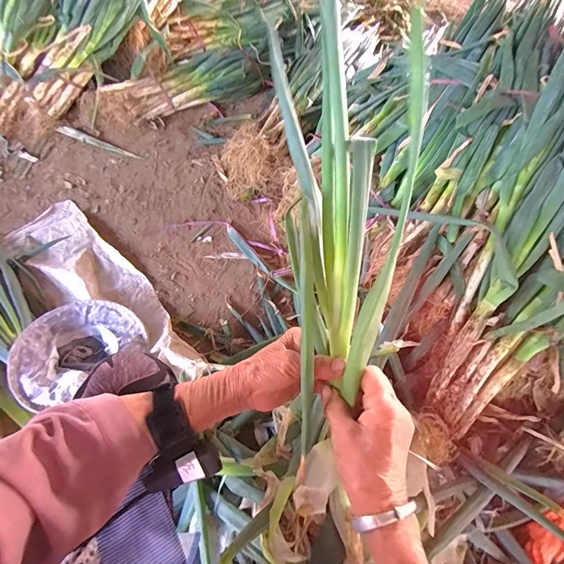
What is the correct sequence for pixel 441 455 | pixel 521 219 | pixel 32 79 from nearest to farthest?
1. pixel 441 455
2. pixel 521 219
3. pixel 32 79

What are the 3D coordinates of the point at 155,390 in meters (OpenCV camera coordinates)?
(-0.130, 0.112, 0.350)

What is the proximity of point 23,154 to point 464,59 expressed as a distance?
1418mm

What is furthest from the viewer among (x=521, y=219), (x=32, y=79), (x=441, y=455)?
(x=32, y=79)

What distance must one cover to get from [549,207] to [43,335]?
1.136m

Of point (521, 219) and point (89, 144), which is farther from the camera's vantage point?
point (89, 144)

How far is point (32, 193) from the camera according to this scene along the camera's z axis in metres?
1.119

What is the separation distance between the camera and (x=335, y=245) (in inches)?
13.95

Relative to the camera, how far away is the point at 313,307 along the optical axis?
35.1 cm

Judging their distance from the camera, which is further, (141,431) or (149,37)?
(149,37)

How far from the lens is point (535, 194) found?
68.7cm

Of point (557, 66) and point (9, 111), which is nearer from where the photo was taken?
point (557, 66)

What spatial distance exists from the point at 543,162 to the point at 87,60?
4.702ft

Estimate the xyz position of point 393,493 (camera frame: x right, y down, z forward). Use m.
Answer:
(0.089, 0.168, 0.269)

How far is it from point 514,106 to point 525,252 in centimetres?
37.6

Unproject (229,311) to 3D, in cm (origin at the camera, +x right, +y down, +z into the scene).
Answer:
(-14.1, 8.1, 91.5)

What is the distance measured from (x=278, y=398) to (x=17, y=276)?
94.7 cm

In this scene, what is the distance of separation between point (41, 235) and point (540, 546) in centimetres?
142.1

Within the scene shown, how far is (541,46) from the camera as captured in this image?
2.673 ft

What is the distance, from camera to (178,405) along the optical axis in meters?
0.339

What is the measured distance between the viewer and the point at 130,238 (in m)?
1.033

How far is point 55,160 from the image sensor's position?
1.197 m

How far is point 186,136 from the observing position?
4.233ft
